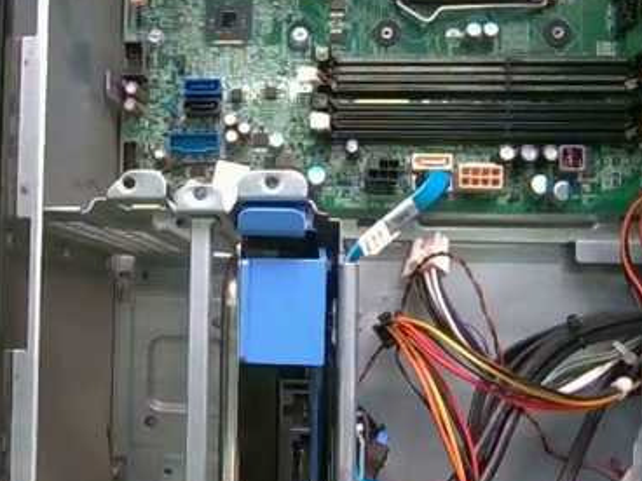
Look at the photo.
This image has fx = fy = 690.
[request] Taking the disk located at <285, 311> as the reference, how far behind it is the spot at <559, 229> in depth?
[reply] 15.4 centimeters
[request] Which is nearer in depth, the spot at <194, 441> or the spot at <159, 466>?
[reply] the spot at <194, 441>
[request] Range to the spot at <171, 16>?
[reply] 32.0 centimeters
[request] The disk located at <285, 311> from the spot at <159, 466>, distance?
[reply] 18.0 centimeters
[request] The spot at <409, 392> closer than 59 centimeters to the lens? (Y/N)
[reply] Y
